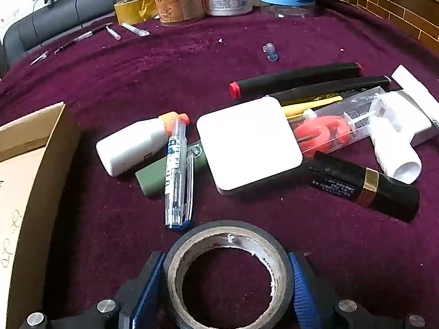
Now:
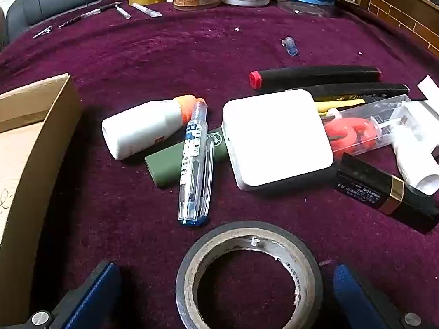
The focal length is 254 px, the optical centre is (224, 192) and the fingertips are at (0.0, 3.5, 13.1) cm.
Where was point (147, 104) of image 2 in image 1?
[135, 125]
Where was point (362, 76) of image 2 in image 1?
[339, 73]
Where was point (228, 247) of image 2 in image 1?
[208, 245]
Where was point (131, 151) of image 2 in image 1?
[124, 168]
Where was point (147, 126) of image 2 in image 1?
[136, 144]
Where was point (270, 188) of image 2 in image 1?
[244, 190]
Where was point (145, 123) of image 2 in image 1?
[134, 142]
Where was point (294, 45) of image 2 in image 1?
[274, 50]
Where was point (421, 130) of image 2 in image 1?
[398, 120]
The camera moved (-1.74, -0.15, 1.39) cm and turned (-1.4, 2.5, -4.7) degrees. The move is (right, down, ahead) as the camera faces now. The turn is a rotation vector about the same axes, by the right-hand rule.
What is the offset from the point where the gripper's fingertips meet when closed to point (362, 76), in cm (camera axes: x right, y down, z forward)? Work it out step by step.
In image 1: (339, 73)
Lens distortion: too large to triangulate
Estimated depth ~ 19.6 cm
Right of the camera ~ 13.1 cm
Down from the camera ~ -11.0 cm
From the fingertips = (right, down, depth) - fingertips = (13.1, -11.0, 19.6) - (0.0, 3.5, 13.1) = (13.1, -14.5, 6.5) cm
Would closing now pinch that exact spot? no
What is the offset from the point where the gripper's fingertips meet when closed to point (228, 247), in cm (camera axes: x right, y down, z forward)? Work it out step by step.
In image 1: (208, 245)
Lens distortion: small
Corrected for the turn = (208, 245) rotated by (1.4, -2.5, 4.7) degrees = (193, 237)
Parallax in x = 193 - 228 = -35 px
Pixels from centre = 193 - 224 = -31 px
Depth = (focal length * move right - pixels from centre * move ahead) / parallax = (254 * (-1.74) - (-31) * 1.39) / (-35) = (-441.96 - (-43.09)) / (-35) = -398.87 / (-35) = 11.4 cm
Right of the camera = (x - centre x) * depth / focal length = (228 - 224) * 11.4 / 254 = 0.2 cm
Down from the camera = (y - centre y) * depth / focal length = (247 - 192) * 11.4 / 254 = 2.5 cm
From the fingertips = (right, down, depth) - fingertips = (0.2, 2.5, 11.4) - (0.0, 3.5, 13.1) = (0.2, -1.0, -1.7) cm
Would closing now pinch that exact spot? maybe
